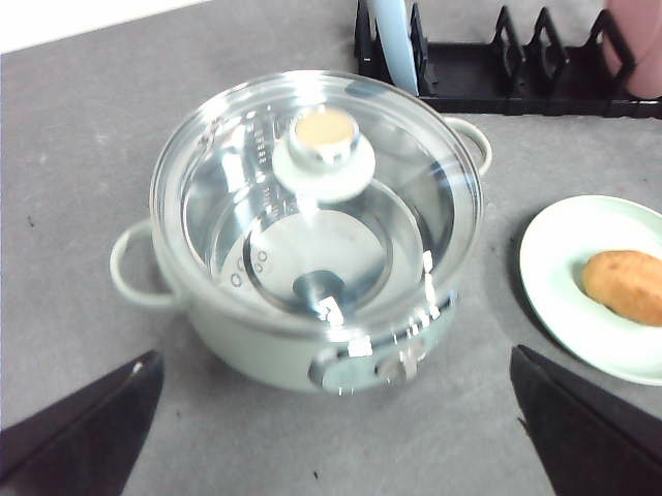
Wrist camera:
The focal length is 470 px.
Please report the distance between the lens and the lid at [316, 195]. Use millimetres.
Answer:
307 mm
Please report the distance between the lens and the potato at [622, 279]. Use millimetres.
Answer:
430 mm
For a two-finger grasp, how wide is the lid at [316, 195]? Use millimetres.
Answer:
237 mm
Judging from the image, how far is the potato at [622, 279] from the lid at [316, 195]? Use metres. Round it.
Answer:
0.30 m
